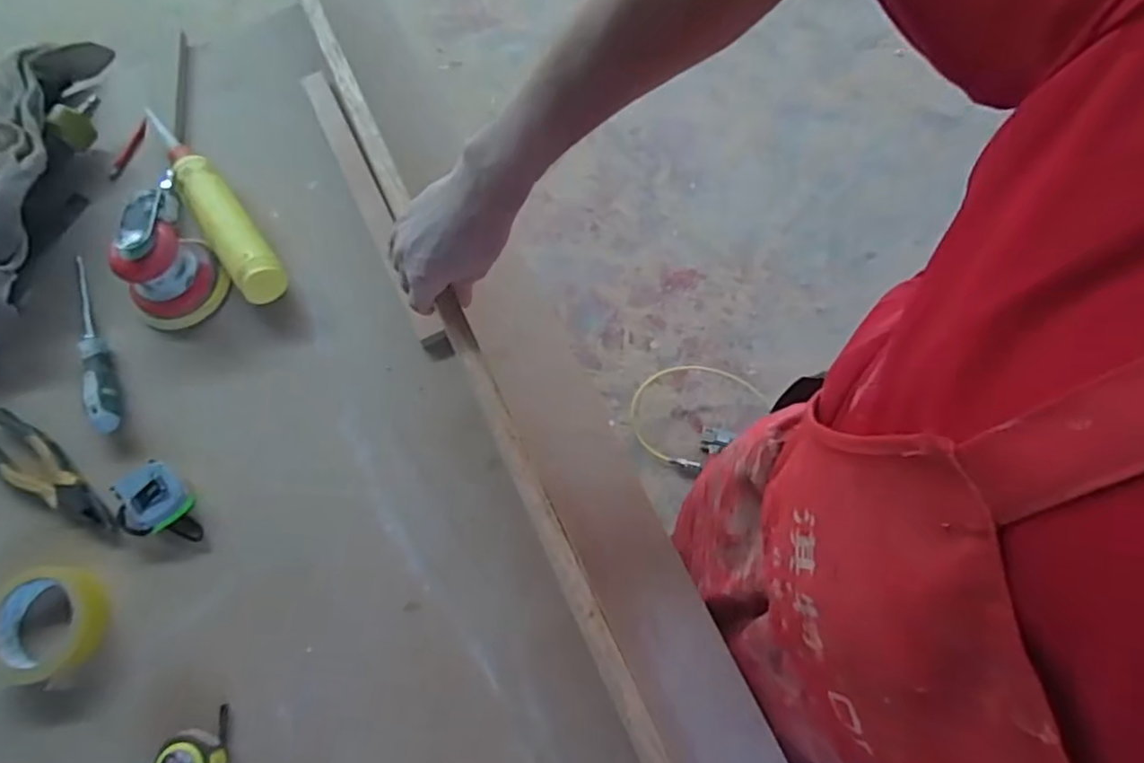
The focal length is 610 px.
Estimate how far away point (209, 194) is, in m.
0.680
